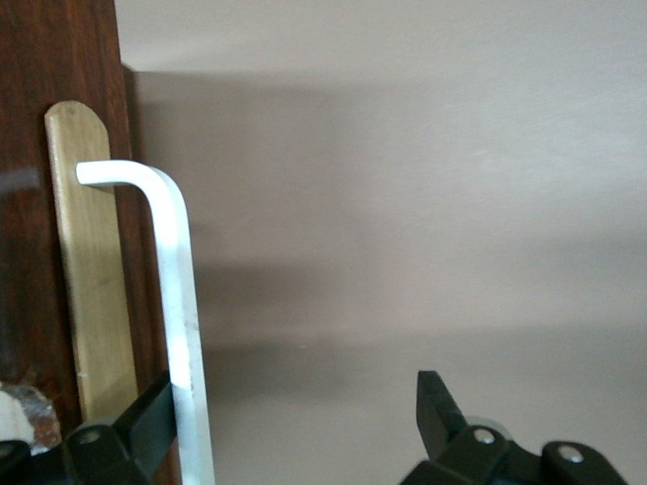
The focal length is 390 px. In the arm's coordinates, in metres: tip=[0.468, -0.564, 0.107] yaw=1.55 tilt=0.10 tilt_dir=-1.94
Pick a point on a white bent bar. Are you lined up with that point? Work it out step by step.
White bent bar: pixel (182, 302)
Going straight down, the gripper lands at: (328, 323)
Error right in the picture ≈ -0.033 m
Error up in the picture ≈ 0.046 m
Picture right, in the arm's axes = (cos(yaw), sin(yaw)) = (cos(1.55), sin(1.55)) = (0.021, 1.000)
Picture up, in the arm's axes = (-sin(yaw), cos(yaw)) = (-1.000, 0.021)
Move = error right * picture right + error up * picture up = -0.033 * (0.021, 1.000) + 0.046 * (-1.000, 0.021) = (-0.047, -0.032) m
Goal = tip + move = (0.468, -0.564) + (-0.047, -0.032) = (0.421, -0.596) m
Length of the move = sqrt((-0.047)^2 + (-0.032)^2) = 0.057 m
Lined up (within 0.02 m)? 0.057 >= 0.02, so no
